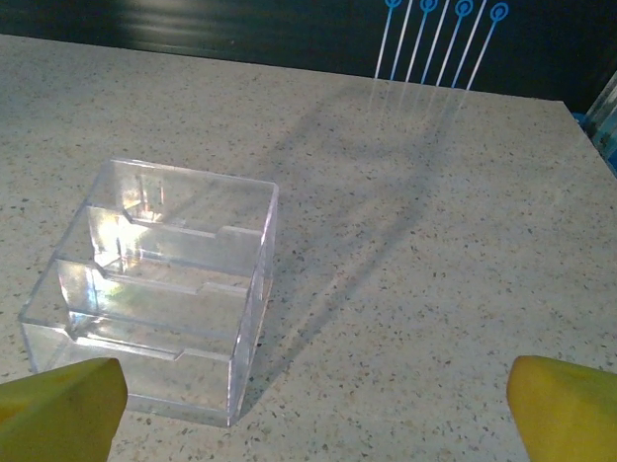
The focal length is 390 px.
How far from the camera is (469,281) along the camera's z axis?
270 millimetres

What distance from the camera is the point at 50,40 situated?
0.446 meters

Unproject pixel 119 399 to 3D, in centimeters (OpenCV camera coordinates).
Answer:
(-4.5, 4.0, 9.2)

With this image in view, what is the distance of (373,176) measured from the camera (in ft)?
1.105

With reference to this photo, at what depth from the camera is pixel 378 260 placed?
275 mm

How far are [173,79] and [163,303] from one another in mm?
278

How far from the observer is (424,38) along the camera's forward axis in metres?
0.423

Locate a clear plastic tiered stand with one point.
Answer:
(155, 289)

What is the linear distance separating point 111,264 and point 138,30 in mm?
327

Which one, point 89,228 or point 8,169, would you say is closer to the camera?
point 89,228

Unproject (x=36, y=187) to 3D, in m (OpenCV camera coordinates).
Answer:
(-0.207, -0.033, 0.292)

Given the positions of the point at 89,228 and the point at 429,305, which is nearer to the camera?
the point at 89,228

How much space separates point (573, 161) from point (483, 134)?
0.298 ft

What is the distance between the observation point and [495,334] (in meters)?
0.243

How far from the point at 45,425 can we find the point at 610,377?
0.107m

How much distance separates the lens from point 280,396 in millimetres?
207

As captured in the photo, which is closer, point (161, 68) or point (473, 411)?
point (473, 411)

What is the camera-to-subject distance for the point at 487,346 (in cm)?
23.7
